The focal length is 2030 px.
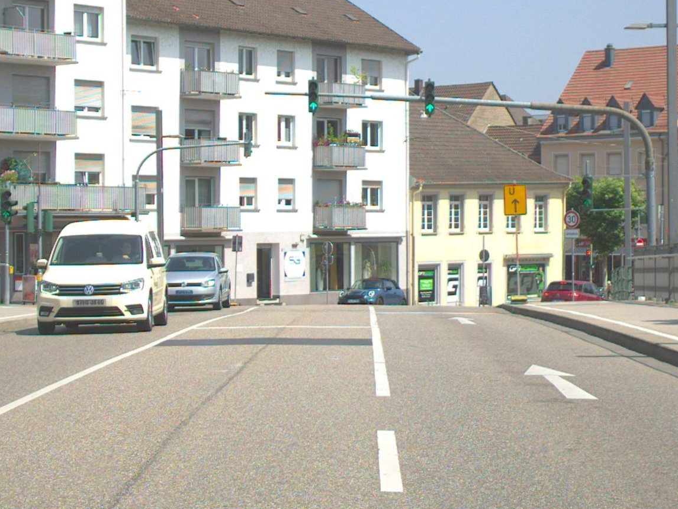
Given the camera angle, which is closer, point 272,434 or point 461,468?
point 461,468

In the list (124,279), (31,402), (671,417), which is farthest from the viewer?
(124,279)

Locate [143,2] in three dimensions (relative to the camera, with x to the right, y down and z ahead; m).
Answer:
(-7.73, -9.88, 79.64)

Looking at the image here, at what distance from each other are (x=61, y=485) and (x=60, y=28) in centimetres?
6633

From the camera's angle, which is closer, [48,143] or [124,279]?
[124,279]

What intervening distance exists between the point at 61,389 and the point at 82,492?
7.36 meters

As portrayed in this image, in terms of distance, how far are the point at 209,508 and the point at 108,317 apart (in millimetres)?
21481

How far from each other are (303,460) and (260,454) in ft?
1.48

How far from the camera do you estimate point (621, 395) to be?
1756cm

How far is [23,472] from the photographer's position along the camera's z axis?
11.7m

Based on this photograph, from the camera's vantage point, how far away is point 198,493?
10721mm

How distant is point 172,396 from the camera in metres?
17.0

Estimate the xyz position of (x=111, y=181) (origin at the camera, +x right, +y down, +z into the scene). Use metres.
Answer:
(-8.85, -2.80, 78.70)

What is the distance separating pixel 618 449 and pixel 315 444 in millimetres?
1966

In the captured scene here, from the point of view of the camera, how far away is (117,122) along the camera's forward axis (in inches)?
3096

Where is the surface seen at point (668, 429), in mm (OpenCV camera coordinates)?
(2360, 1240, 14597)

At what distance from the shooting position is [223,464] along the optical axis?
12.0 m

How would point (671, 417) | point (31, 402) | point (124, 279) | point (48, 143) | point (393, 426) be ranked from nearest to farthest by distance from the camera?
point (393, 426) → point (671, 417) → point (31, 402) → point (124, 279) → point (48, 143)

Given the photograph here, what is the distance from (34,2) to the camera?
247 feet

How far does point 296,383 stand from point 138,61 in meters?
62.1

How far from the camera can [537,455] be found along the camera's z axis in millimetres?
12803

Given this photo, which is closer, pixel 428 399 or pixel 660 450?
pixel 660 450

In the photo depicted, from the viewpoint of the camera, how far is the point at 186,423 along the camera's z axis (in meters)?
14.5
